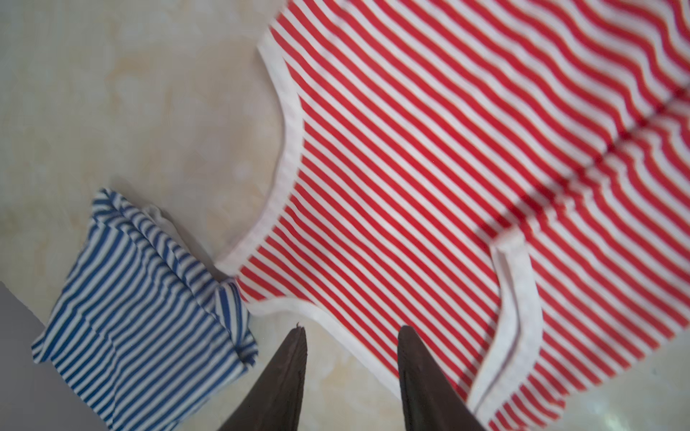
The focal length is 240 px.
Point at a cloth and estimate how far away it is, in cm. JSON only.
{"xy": [145, 340], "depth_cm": 21.4}
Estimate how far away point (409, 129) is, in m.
0.160
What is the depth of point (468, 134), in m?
0.152
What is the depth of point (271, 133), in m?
0.182
